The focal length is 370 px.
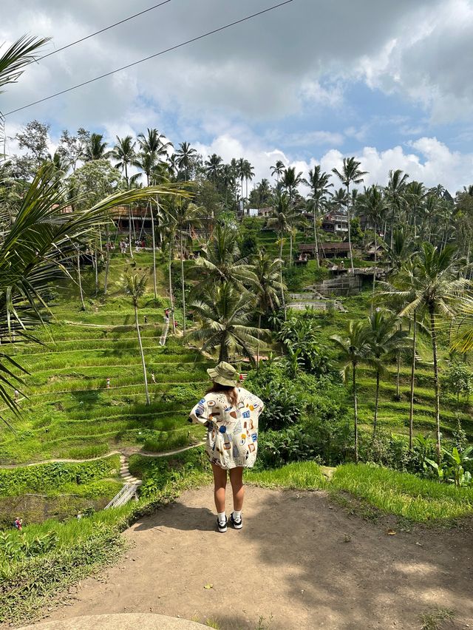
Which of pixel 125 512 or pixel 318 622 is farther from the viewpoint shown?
pixel 125 512

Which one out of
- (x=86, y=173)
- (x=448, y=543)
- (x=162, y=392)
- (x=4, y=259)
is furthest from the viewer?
(x=86, y=173)

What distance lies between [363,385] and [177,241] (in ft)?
97.5

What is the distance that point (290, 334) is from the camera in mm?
32625

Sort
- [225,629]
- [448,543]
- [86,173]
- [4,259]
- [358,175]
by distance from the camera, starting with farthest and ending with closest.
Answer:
[358,175], [86,173], [448,543], [225,629], [4,259]

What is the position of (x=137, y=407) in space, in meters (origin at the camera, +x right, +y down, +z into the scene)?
(-5.85, 5.46, 21.80)

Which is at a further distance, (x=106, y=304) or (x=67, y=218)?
(x=106, y=304)

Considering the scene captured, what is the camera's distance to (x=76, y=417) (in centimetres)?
2061

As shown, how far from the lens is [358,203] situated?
176ft

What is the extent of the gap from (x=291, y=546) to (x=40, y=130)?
51.0 metres

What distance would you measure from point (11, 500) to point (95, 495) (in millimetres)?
3479

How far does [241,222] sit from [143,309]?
37.4m

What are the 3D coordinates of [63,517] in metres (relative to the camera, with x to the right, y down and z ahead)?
(-7.03, 8.27, 15.09)

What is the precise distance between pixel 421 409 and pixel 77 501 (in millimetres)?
21361

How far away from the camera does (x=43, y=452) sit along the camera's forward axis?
18156 mm

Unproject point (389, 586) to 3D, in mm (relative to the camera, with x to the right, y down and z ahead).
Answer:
(1447, 2556, 3492)

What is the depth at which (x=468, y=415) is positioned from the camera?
2500cm

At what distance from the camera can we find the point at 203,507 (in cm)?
536

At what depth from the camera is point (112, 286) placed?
38.2 meters

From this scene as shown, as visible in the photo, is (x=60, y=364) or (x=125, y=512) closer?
(x=125, y=512)

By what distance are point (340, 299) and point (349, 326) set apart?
21930mm

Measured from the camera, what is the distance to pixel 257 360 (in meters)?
29.4

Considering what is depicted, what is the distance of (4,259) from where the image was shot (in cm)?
239
